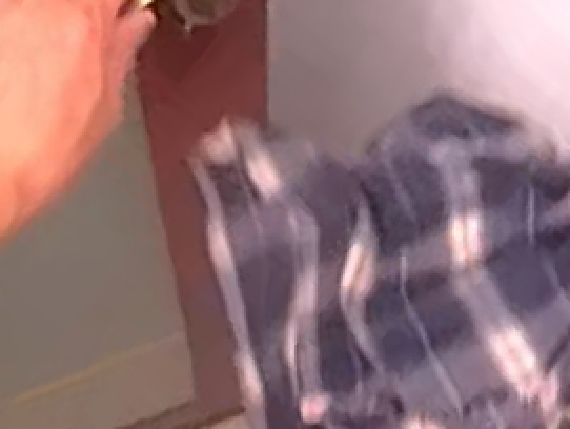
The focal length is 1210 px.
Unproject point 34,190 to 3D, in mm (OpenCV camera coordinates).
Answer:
(-104, -10, 498)

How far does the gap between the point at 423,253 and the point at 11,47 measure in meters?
0.193

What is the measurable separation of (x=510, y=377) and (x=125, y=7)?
23.5 cm

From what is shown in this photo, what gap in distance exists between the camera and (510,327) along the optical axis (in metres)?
0.464

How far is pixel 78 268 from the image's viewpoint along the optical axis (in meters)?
1.044

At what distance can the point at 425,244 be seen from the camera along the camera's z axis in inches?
19.40

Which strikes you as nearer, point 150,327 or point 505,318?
point 505,318

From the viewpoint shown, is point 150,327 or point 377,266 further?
point 150,327

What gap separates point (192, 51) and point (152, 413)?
71.7 cm

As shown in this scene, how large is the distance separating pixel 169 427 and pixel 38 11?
2.921 ft

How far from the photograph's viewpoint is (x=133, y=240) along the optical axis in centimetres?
104.9

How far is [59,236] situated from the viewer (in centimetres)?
102.4

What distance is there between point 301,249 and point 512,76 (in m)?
0.379

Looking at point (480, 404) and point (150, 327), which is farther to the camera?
point (150, 327)

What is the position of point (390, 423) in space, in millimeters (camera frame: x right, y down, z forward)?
(40, 80, 471)

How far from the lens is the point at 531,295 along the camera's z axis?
18.33 inches

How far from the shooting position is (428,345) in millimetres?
474

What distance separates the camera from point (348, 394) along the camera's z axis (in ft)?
1.623

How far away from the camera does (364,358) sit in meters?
0.487

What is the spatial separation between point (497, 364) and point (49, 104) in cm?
20.6

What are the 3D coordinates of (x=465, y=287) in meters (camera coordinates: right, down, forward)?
(0.068, 0.027, 0.468)
